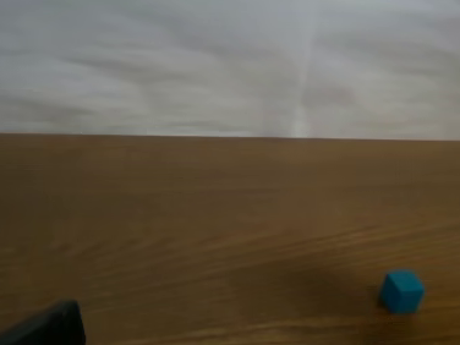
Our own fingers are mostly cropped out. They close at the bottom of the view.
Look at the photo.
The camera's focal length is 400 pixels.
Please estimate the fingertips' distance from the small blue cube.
approximately 28.5 cm
